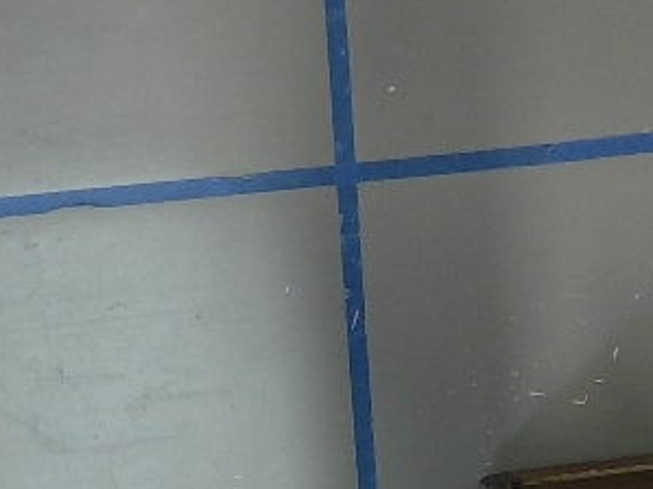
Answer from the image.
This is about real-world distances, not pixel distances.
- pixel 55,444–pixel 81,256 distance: 9.9 cm
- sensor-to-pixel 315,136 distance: 48.9 cm
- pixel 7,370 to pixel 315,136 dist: 19.1 cm
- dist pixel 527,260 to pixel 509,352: 4.7 cm
